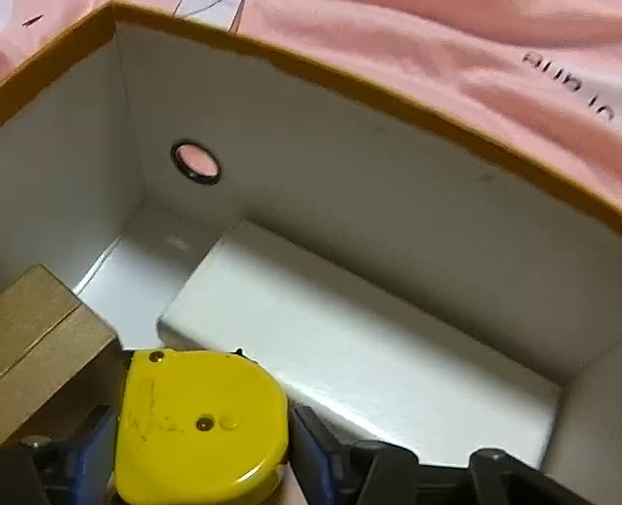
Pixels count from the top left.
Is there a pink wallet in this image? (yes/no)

no

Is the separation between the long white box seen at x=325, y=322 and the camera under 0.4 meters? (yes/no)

yes

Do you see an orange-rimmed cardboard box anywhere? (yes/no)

yes

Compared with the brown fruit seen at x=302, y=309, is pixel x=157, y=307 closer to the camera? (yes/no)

No brown fruit in view, so I can't say.

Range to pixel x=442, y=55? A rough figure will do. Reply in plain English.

That's 0.33 meters.

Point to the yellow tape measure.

x=200, y=432

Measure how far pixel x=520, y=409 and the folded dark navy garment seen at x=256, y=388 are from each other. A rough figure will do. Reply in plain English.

I can't spot any folded dark navy garment.

